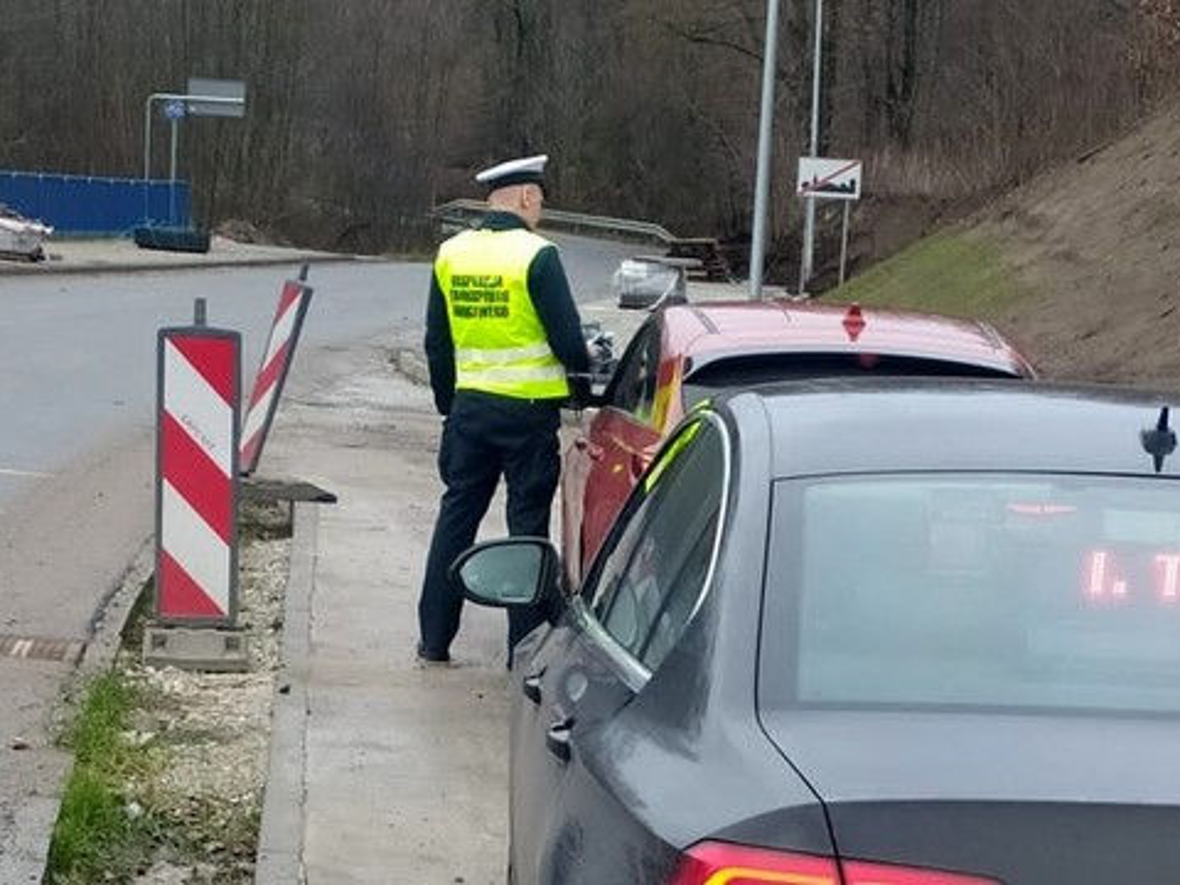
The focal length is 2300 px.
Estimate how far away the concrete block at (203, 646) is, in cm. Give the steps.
Endpoints: (142, 650), (251, 653)
Actual size: about 38.8 cm
Size in pixels = sqrt((251 - 142)^2 + (653 - 650)^2) = 109 px
Depth = focal length * actual size / size in pixels = 2300 * 38.8 / 109 = 818.7 cm
